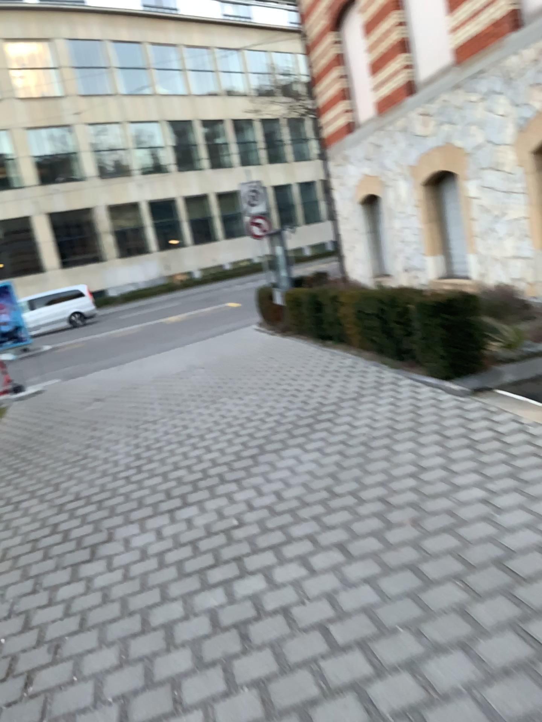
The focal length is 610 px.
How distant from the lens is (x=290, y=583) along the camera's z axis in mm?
2781

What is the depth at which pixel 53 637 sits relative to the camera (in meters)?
2.79

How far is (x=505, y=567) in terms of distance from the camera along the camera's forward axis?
8.28 ft

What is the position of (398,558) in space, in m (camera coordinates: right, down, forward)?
(0.59, 0.95, 2.79)

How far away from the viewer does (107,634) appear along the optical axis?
2709 millimetres

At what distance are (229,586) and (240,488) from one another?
1.31 metres

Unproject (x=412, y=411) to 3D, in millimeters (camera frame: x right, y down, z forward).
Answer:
(1156, 476, 4910)

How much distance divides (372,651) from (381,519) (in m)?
1.10

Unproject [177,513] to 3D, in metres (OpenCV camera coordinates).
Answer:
(-0.60, 1.04, 3.94)

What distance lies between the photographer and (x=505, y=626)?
7.07 feet

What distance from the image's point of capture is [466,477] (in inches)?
138

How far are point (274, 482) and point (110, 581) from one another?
1.32 metres

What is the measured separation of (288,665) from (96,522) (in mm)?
2268

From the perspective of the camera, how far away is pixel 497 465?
3.61m

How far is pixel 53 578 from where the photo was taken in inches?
134

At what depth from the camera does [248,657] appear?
2.31 m
